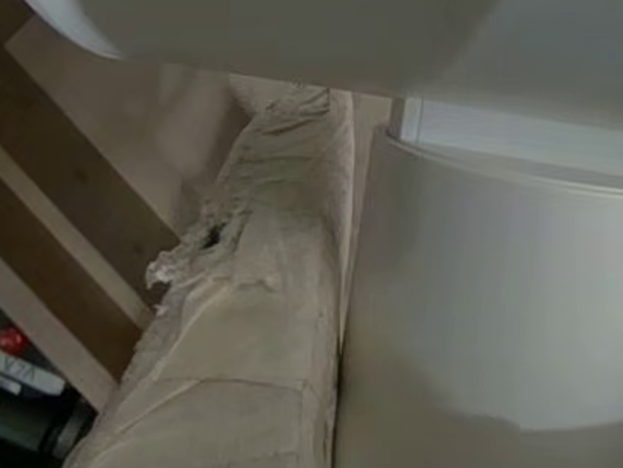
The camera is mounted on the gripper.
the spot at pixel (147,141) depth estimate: 843 mm
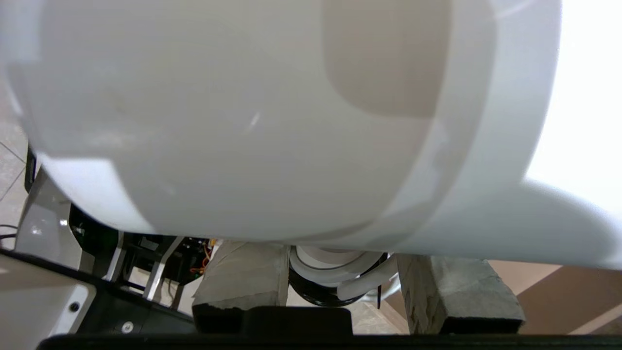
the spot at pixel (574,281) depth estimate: 507 mm
